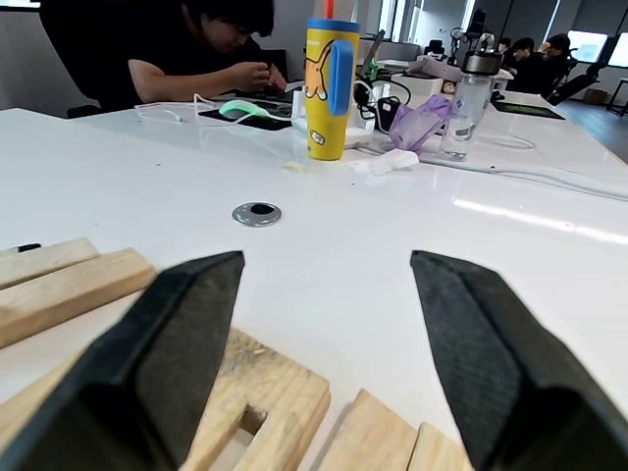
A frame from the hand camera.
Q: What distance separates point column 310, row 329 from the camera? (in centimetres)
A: 22.5
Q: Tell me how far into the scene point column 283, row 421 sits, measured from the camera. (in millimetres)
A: 148
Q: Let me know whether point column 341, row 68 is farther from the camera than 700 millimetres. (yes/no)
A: no
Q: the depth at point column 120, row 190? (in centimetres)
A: 38.4
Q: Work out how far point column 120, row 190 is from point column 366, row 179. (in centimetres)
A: 35.3
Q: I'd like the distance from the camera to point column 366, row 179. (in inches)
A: 19.3
